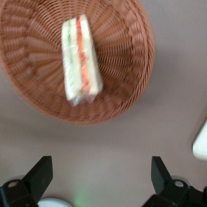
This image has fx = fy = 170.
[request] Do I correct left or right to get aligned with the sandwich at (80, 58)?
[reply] Left.
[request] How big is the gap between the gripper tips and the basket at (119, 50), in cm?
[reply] ~24.3 centimeters.
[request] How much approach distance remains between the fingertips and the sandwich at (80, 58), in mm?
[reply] ~130 millimeters.
